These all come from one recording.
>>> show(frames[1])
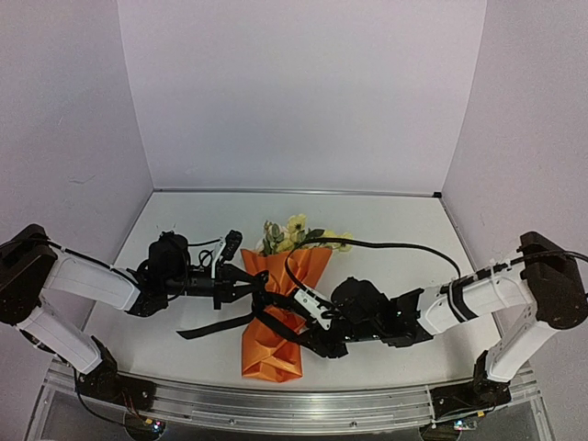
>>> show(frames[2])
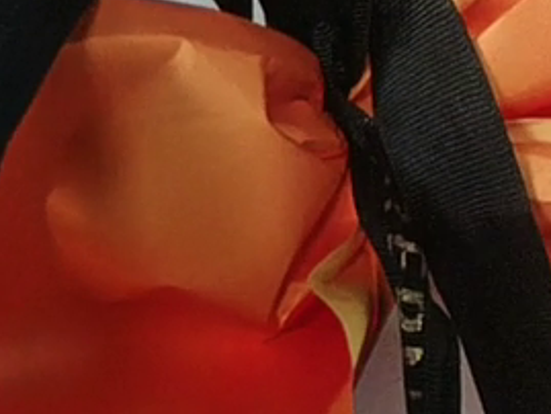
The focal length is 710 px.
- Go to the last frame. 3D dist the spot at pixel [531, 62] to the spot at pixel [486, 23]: 1cm
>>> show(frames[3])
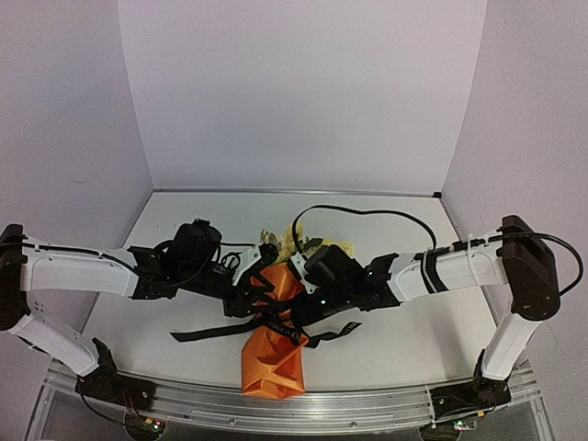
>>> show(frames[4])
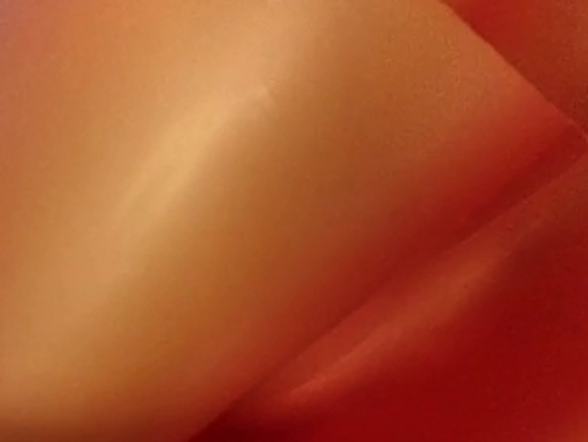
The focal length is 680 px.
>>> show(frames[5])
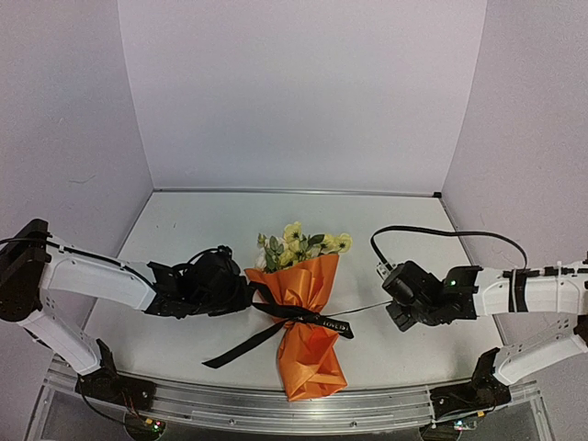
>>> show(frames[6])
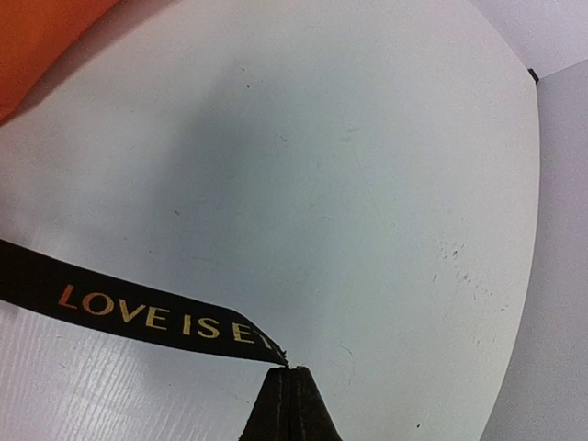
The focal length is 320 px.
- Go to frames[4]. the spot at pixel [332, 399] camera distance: 8cm
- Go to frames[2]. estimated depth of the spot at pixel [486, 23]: 12cm
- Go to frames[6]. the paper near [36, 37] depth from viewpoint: 9cm
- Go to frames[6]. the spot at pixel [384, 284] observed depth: 21cm
